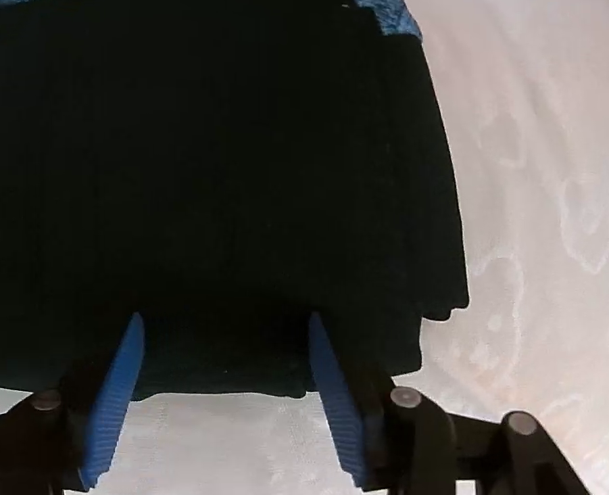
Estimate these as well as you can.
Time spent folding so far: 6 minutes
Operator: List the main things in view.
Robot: Black folded cloth, blue-grey fabric, two blue-tipped gripper fingers, pale surface.
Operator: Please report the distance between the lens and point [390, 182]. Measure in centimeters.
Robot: 13.4 cm
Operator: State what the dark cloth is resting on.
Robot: A pale, marbled-looking surface.
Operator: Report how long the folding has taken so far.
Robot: The folding has taken 6 minutes so far.
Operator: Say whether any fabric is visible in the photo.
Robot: Yes, there is.
